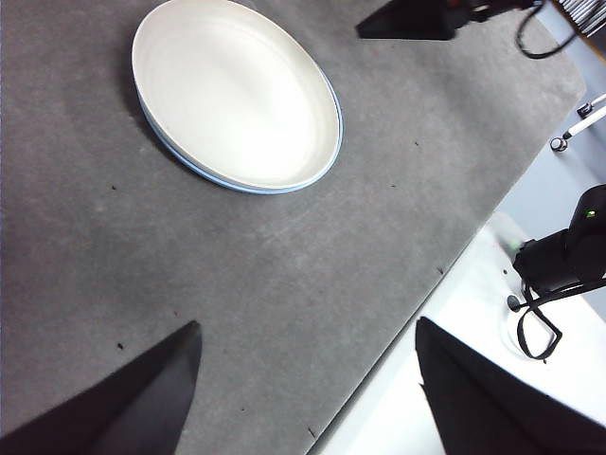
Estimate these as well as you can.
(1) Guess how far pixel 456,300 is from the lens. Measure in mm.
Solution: 463 mm from the camera.
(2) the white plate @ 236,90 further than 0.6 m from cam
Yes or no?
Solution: no
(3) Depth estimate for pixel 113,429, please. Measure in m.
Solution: It's 0.077 m away.
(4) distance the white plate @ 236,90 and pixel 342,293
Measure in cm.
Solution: 22.7 cm
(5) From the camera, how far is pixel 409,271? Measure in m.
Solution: 0.450 m or so.
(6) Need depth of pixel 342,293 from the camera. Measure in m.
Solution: Around 0.402 m.
